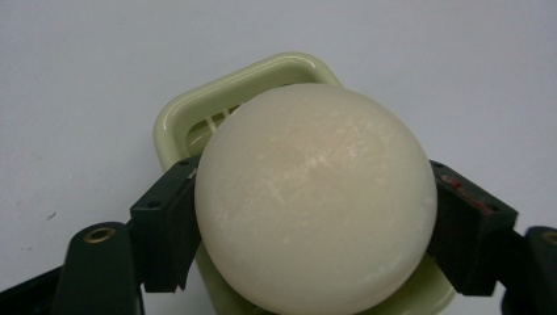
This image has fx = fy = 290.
(1) Checking: how far is pixel (351, 171) from my camera right now in cm? Round it.
Solution: About 7cm from the camera.
(2) Give the pixel coordinates of the green soap dish.
Solution: (197, 118)
(3) What's the distance to pixel (314, 295) from the camera position in cm? Round it.
Solution: Pixel (314, 295) sits about 6cm away.
